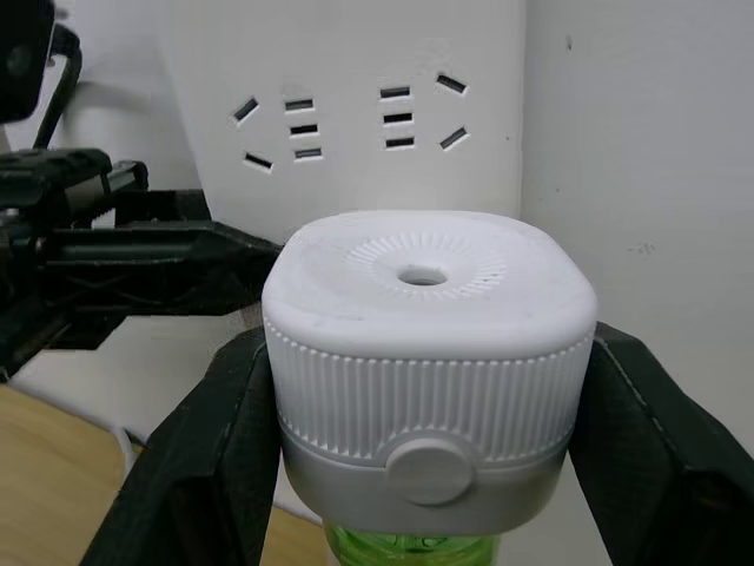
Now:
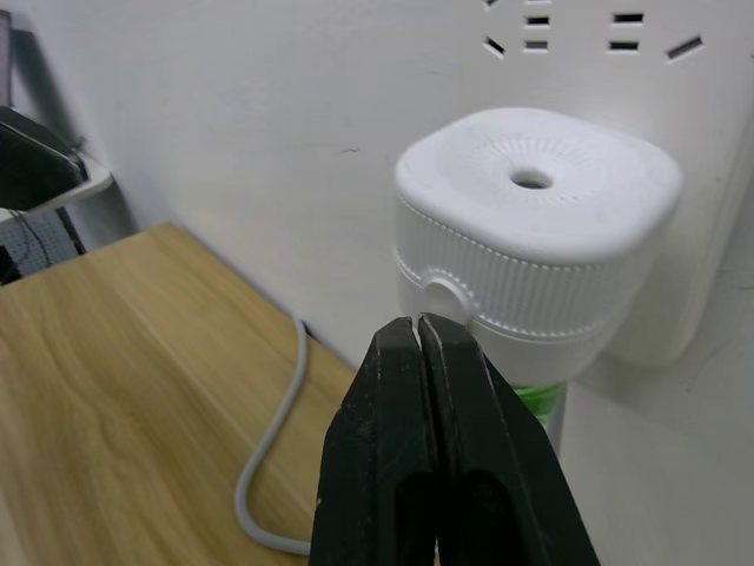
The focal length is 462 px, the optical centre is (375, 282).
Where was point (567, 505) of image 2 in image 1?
on the gripper
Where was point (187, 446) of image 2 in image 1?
out of view
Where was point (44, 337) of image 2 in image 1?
out of view
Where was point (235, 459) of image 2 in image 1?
out of view
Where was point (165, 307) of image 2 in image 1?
out of view
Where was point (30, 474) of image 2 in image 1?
out of view
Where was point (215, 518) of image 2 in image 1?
out of view
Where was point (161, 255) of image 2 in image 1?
out of view
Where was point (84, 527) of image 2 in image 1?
out of view
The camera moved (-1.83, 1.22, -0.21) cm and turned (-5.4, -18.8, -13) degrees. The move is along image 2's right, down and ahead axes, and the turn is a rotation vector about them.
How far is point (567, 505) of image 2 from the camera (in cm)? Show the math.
Same point in image 1: it moves with the camera, so can't triangulate
Estimated depth ~ 5.7 cm
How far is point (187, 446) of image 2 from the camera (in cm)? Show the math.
Same point in image 1: out of view, so can't triangulate
Estimated depth ~ 36.6 cm
